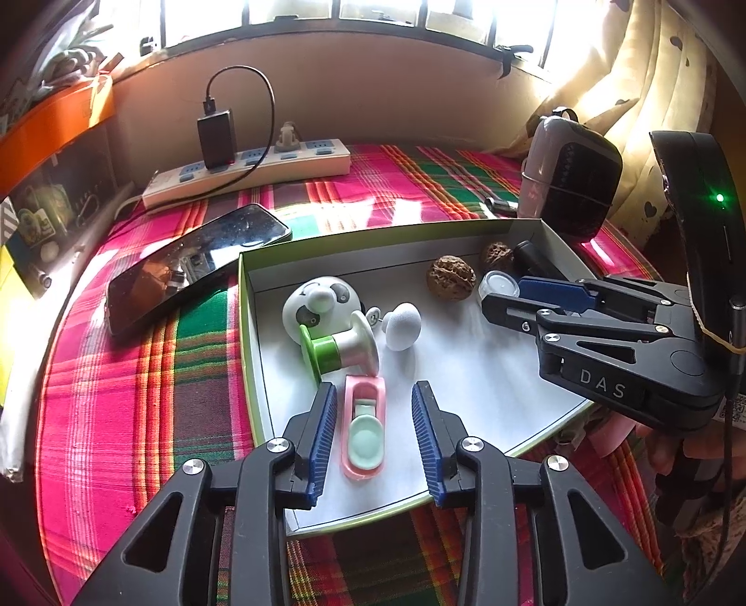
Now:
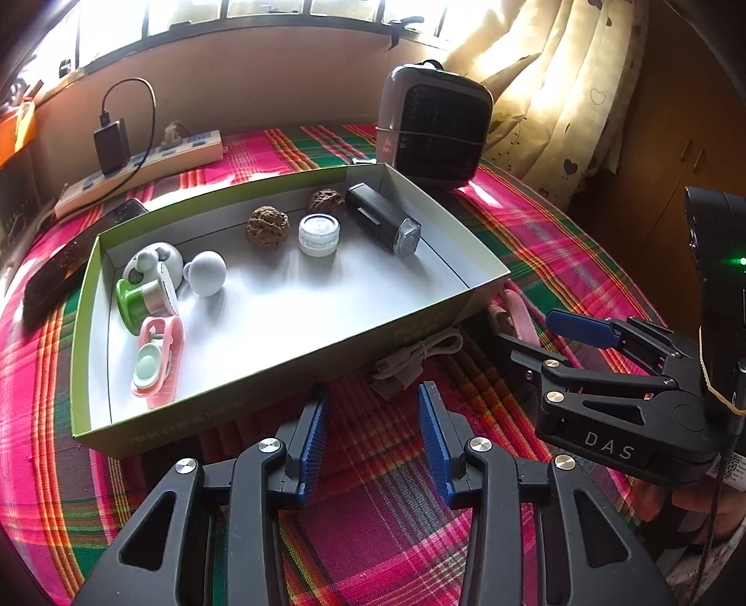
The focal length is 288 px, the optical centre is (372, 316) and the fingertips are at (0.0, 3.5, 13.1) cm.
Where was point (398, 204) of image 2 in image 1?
[553, 264]
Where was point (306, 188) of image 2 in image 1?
[474, 236]
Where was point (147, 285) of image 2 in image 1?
[343, 338]
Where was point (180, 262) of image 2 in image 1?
[358, 304]
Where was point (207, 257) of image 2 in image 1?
[408, 311]
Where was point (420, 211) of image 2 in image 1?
[570, 274]
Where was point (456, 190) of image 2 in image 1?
[580, 245]
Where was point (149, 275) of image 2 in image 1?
[328, 318]
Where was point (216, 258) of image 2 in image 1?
[414, 312]
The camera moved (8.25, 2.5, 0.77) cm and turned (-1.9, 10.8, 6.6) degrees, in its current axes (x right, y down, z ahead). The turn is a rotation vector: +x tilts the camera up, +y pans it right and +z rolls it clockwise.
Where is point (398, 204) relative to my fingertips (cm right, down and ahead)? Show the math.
In image 1: (553, 264)
Lens distortion: too large to triangulate
Estimated depth ≈ 22.6 cm
Right of the camera ≈ 2.2 cm
Down from the camera ≈ -9.4 cm
From the fingertips = (right, down, depth) - fingertips = (2.2, -9.4, 22.6) - (0.0, 3.5, 13.1) = (2.2, -12.9, 9.5) cm
Between the fingers? no
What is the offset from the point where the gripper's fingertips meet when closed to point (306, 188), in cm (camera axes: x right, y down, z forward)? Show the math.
In image 1: (474, 236)
Lens distortion: too large to triangulate
Estimated depth ≈ 20.2 cm
Right of the camera ≈ -5.1 cm
Down from the camera ≈ -9.9 cm
From the fingertips = (right, down, depth) - fingertips = (-5.1, -9.9, 20.2) - (0.0, 3.5, 13.1) = (-5.1, -13.4, 7.1) cm
Between the fingers? no
